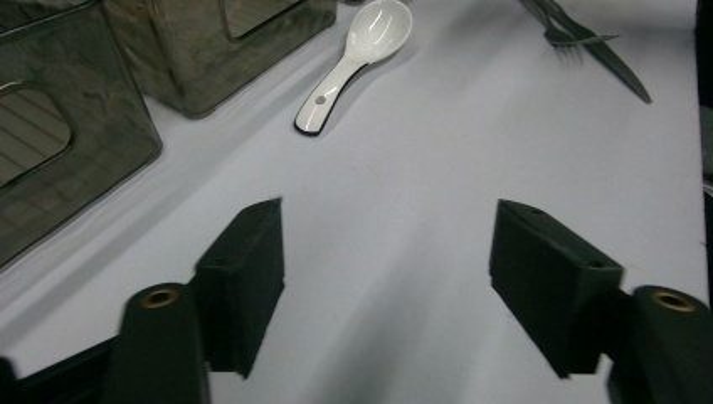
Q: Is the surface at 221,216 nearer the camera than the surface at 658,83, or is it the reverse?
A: surface at 221,216
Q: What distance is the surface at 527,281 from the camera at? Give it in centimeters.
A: 8.1
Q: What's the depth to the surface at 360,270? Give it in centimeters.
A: 16.0
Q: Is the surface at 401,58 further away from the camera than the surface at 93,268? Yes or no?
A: Yes.
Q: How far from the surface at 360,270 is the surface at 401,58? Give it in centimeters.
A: 17.0
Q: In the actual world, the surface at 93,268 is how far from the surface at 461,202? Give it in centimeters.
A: 16.9
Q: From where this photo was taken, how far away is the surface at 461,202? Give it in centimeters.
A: 18.7
